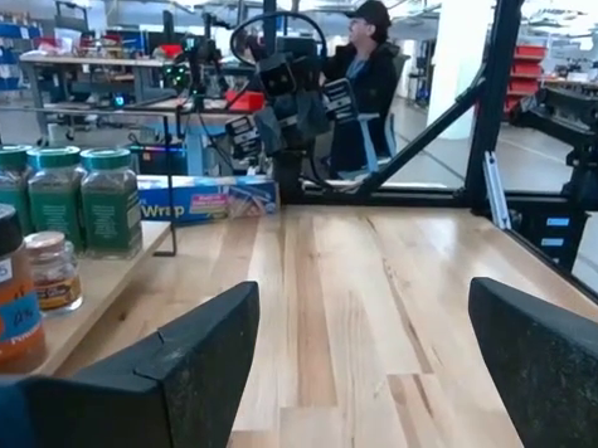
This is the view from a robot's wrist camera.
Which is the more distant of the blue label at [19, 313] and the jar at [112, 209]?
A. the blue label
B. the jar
B
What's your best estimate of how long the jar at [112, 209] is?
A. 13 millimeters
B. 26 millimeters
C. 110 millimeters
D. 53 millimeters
C
